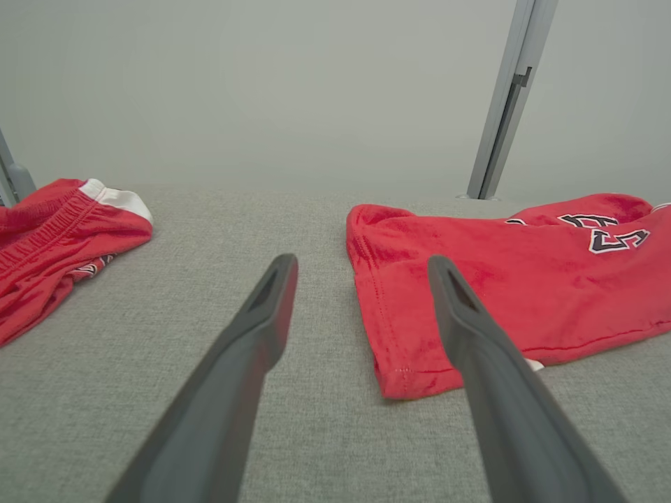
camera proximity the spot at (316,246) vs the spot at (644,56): The spot at (316,246)
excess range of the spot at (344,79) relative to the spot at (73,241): 0.331 m
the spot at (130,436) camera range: 0.179 m
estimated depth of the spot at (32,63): 0.640 m
